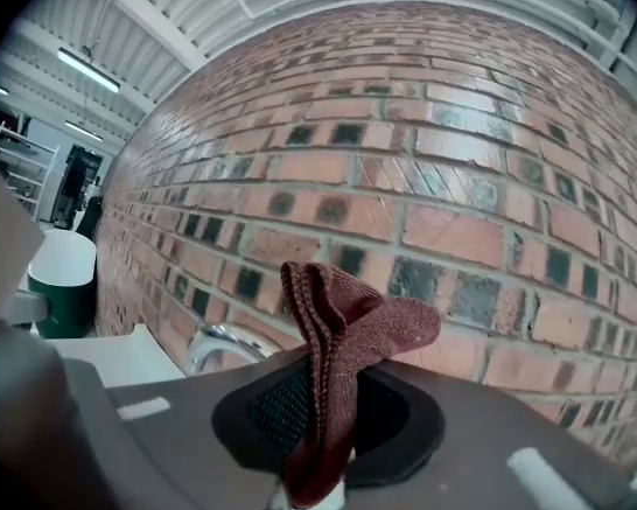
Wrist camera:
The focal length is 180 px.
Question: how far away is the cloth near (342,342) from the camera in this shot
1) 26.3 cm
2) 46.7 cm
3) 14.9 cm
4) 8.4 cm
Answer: 4

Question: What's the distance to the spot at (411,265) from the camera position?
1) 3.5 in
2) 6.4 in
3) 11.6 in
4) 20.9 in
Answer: 2

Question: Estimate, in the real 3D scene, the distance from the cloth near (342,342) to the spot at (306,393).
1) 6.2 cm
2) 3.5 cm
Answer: 2

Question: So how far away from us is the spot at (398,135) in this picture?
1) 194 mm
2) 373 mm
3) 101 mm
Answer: 1

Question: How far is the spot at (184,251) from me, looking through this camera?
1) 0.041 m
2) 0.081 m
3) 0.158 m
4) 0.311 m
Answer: 4

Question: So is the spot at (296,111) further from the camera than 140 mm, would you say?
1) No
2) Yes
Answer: 2

